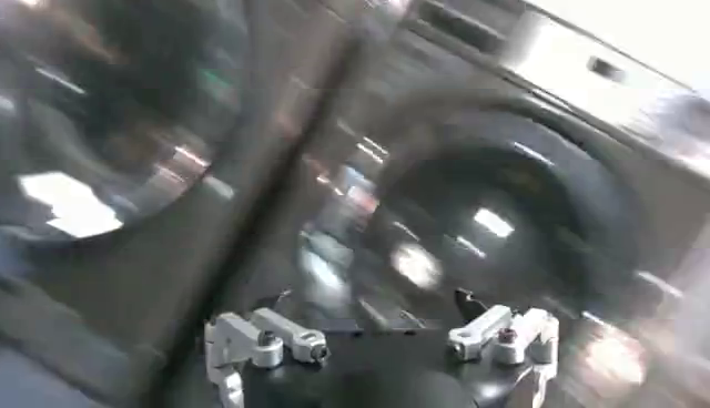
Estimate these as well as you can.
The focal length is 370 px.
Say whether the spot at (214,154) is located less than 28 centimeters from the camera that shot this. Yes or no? no
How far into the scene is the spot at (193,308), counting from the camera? 67.0 centimeters
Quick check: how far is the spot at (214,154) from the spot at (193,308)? 28.6 centimeters
